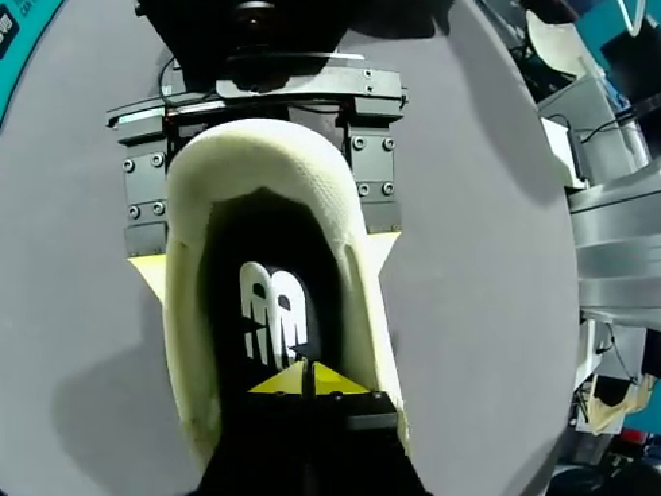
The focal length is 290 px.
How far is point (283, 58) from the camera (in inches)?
3.64

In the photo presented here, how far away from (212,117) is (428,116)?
17.3cm

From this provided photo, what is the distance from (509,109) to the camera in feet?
0.80

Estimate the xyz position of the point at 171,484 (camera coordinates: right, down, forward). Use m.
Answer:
(-0.112, 0.168, 0.126)

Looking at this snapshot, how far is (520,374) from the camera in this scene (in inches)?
8.18

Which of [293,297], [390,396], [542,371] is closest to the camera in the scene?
[390,396]

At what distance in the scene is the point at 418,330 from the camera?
18.5 centimetres

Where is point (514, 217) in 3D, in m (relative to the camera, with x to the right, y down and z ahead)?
(0.169, -0.029, 0.222)

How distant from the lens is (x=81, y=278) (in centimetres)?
13.2

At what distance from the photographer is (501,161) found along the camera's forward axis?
0.744ft

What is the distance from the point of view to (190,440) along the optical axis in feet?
0.23

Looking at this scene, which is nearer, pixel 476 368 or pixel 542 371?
pixel 476 368

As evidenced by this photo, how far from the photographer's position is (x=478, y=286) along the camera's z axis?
0.20 meters

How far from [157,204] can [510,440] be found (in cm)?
35.1

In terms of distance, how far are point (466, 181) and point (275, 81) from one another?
0.17 metres

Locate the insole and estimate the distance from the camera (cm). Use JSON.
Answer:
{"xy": [271, 317], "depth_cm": 11.6}

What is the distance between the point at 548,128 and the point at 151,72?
1.421 feet

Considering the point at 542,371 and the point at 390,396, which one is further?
the point at 542,371
